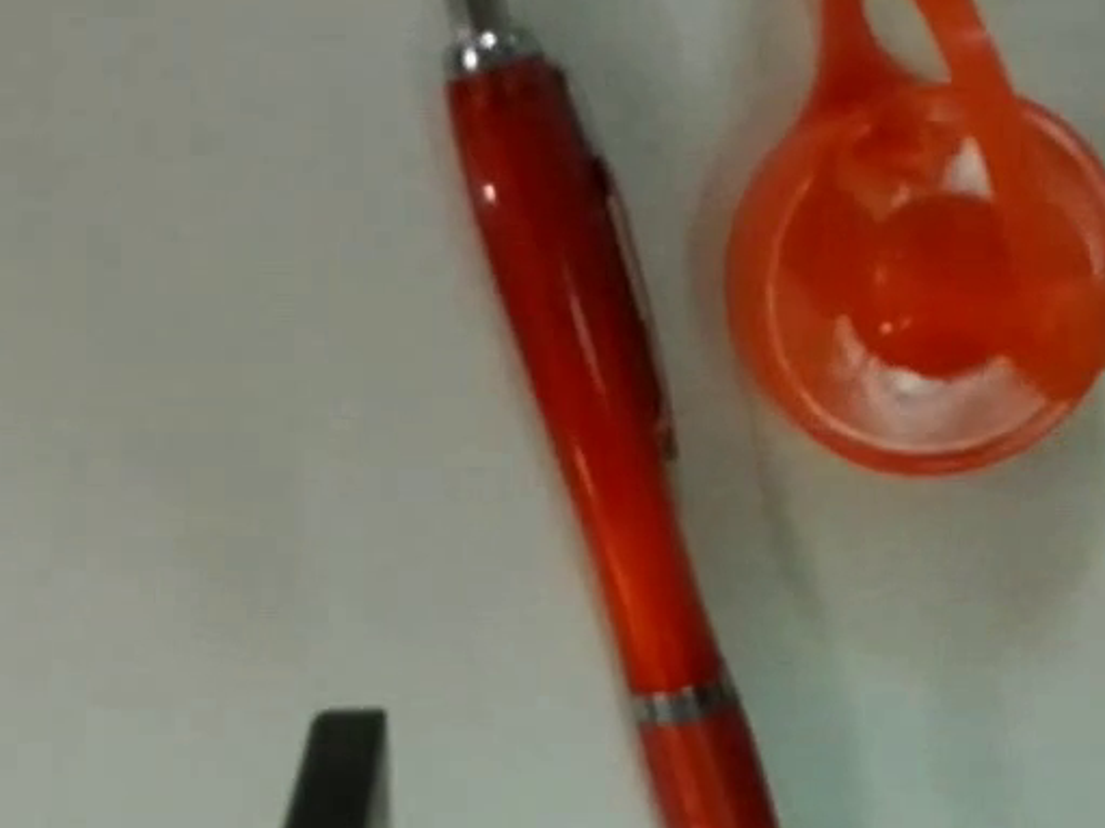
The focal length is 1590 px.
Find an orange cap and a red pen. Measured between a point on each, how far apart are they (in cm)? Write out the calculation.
Orange cap: at (928, 299), depth ≈ 16.4 cm
Red pen: at (623, 481), depth ≈ 17.3 cm
Difference in the image plane ≈ 3.6 cm
Depth difference = 17.3 - 16.4 = 0.9 cm
Total distance = sqrt(difference in the image plane^2 + depth difference^2) = sqrt(3.6^2 + 0.9^2) = 3.7 cm
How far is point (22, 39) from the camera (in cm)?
16.2
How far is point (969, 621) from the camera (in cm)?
19.1
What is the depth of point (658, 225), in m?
0.173
